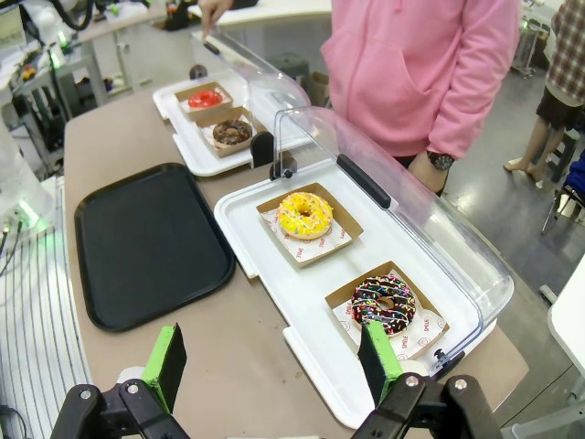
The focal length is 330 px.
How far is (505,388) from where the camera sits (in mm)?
388

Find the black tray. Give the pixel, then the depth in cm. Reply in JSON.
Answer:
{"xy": [147, 242], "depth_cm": 55.8}

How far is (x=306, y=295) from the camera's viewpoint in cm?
49.1

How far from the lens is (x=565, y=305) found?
0.463 metres

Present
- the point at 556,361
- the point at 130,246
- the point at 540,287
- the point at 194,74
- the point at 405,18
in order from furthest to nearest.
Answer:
the point at 540,287
the point at 556,361
the point at 194,74
the point at 130,246
the point at 405,18

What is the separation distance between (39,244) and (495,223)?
201.7 centimetres

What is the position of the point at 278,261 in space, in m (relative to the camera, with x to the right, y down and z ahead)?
(-0.024, 0.056, 0.532)

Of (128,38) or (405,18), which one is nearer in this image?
(405,18)

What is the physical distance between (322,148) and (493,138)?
7.612ft

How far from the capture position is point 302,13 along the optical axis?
4.510 ft

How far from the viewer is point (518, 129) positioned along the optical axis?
2264 millimetres

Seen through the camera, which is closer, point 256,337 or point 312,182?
point 256,337

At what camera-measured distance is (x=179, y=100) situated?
87.1cm

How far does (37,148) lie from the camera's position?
157.5cm

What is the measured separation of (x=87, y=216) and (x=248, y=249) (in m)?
0.364

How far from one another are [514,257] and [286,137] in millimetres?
1477

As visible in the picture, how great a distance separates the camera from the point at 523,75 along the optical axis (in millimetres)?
3244

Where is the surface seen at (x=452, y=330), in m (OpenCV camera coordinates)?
(0.238, 0.156, 0.440)
